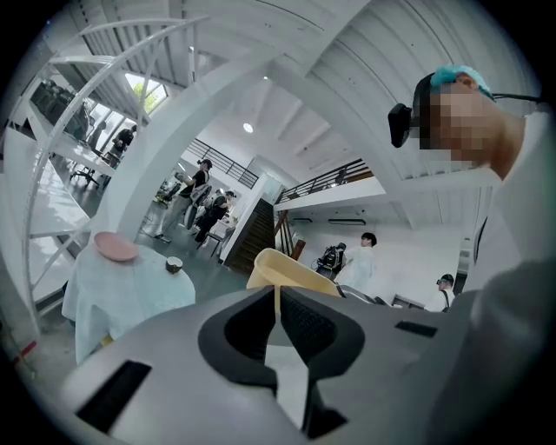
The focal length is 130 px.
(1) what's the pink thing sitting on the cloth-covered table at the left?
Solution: a plate or shallow bowl
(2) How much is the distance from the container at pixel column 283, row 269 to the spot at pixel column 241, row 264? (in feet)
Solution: 9.0 feet
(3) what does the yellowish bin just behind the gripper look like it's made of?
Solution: plastic
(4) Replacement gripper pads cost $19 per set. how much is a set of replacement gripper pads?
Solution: A set of replacement gripper pads costs $19.
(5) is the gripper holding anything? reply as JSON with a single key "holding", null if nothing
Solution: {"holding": null}
